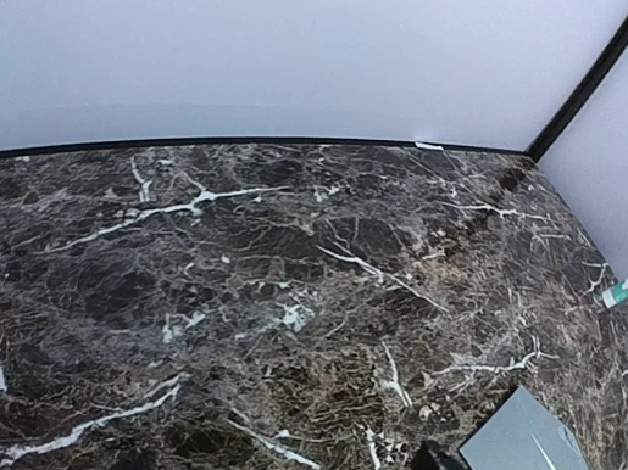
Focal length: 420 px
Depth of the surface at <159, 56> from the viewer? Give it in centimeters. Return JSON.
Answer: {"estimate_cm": 40.6}
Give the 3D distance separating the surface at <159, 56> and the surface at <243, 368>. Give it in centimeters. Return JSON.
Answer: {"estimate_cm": 33.3}
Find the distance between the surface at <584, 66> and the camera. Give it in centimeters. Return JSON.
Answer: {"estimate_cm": 72.1}
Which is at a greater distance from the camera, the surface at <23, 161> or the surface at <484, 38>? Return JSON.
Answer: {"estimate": "surface at <484, 38>"}
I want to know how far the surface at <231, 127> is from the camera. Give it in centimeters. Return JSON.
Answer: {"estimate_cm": 52.6}
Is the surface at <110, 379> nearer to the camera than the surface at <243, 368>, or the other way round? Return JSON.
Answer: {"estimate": "surface at <110, 379>"}
